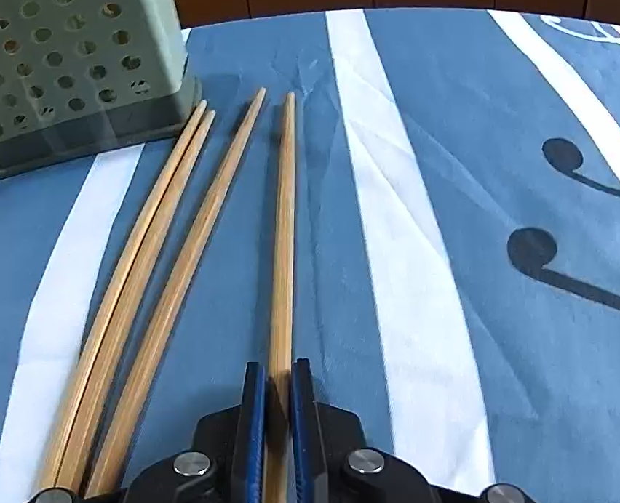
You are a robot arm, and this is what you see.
1. Which is closer to the camera if you compare the surface at (x=578, y=172) and the surface at (x=196, y=411)?
The nearer one is the surface at (x=196, y=411).
2. the depth at the surface at (x=570, y=2)?
Its depth is about 121.2 cm.
3. Need depth of the surface at (x=3, y=203) from the camera.
The surface at (x=3, y=203) sits about 20.5 cm away.
4. Is the gap between the camera and the surface at (x=616, y=471) smaller than 5 cm?
no
5. For this image, determine the depth of the surface at (x=231, y=110).
23.1 cm or so.
6. Range to the surface at (x=586, y=267)?
It's roughly 14.8 cm from the lens.
7. What's the straight distance from the surface at (x=231, y=110) over to the surface at (x=196, y=411)?
I get 16.2 cm.
